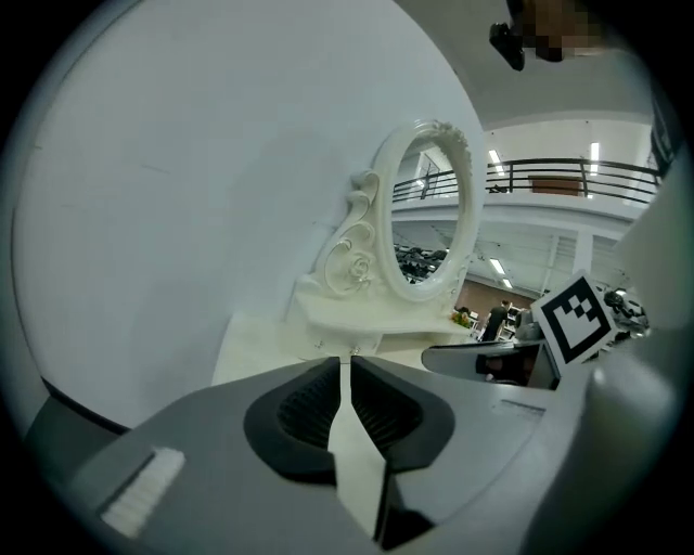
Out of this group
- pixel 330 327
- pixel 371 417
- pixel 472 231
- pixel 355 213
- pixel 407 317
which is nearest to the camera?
pixel 371 417

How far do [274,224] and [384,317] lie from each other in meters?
0.33

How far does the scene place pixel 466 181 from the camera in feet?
1.78

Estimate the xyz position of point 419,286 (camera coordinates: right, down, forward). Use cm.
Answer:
(24.7, 3.3, 53.8)

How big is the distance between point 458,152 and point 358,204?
53.3cm

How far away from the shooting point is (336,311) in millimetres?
310

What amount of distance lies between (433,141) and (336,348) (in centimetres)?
69.9

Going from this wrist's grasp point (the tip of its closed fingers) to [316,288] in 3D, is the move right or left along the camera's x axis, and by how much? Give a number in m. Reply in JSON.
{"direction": "left", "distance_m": 0.077}

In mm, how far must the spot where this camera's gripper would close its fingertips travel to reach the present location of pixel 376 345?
247

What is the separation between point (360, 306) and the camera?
0.41m

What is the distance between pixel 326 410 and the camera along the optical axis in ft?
0.28

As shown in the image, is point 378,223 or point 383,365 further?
point 378,223

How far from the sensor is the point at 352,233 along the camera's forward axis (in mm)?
366

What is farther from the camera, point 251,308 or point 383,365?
point 251,308

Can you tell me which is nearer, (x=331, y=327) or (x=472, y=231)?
(x=331, y=327)

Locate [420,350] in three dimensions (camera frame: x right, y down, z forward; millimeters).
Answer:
(235, 239, 479)

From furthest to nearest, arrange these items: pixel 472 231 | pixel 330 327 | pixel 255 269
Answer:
pixel 472 231 > pixel 255 269 > pixel 330 327

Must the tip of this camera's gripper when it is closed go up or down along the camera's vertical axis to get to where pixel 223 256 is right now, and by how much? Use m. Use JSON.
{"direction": "up", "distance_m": 0.095}

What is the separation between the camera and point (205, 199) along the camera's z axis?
23.8 cm

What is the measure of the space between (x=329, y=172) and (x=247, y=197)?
0.19 meters

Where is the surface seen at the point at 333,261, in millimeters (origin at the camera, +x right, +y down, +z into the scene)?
(-31, -34, 360)

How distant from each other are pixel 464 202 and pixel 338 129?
1.959 feet

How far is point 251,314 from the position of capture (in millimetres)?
334

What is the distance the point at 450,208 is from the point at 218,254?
338.6cm

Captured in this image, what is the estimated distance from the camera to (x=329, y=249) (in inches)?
13.90

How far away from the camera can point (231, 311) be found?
31.3 centimetres

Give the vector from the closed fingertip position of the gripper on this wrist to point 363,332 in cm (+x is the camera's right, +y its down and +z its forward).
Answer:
(2.1, 4.5, 17.1)
